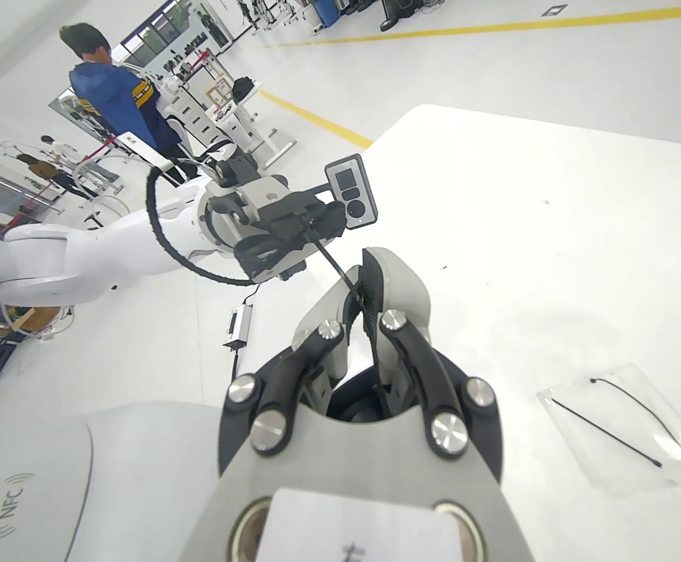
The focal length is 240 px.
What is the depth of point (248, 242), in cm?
11.7
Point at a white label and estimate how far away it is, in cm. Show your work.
Position in the image: (308, 526)
Opposite edges: (265, 525), (457, 525)
Apparent span = 457 − 265 = 192 px
True span ≈ 3.6 cm
Depth = focal length × true span / apparent span = 240 × 3.6 / 192 = 4.5 cm
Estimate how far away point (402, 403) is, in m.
0.08
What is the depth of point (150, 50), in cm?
461.2
